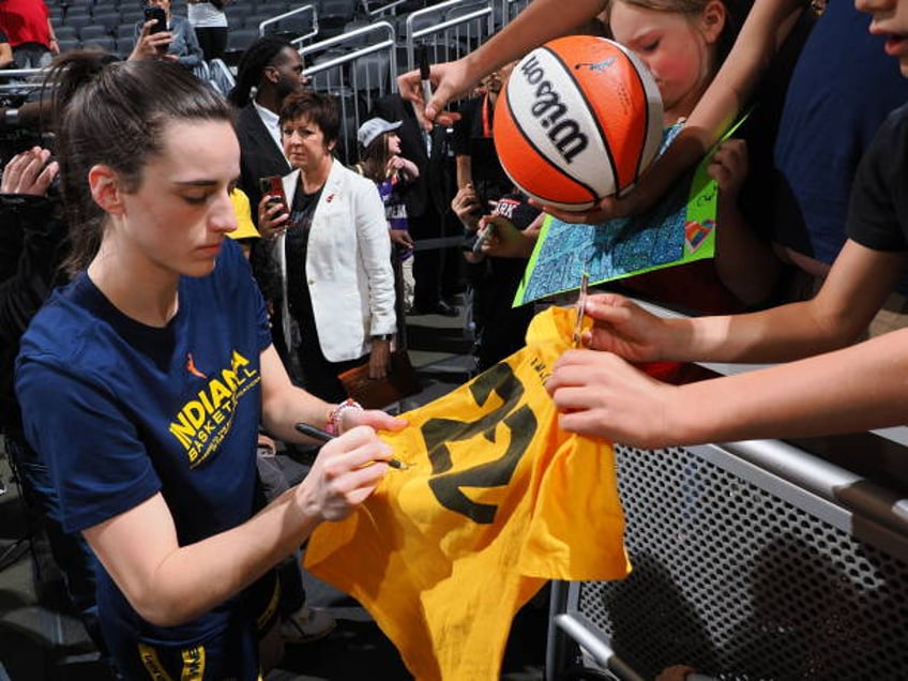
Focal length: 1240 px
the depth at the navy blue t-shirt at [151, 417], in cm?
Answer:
Around 176.8 cm.
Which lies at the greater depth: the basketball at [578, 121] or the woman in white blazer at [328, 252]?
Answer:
Looks like the woman in white blazer.
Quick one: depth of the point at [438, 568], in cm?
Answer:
169.4 cm, roughly.
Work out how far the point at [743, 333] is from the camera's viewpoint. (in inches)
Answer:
Close to 62.5 in.
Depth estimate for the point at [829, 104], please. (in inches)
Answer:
63.9 in or so.
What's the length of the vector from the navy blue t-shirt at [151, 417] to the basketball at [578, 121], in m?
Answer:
Best guess: 0.730 m.
